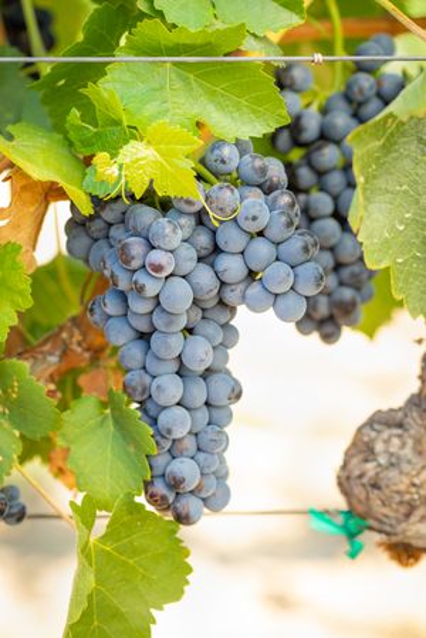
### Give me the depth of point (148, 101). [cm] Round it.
84

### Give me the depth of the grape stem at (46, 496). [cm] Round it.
97

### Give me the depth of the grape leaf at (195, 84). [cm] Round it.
85

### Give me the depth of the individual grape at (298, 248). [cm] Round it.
83

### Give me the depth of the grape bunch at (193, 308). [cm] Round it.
85

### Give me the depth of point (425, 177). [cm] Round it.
87

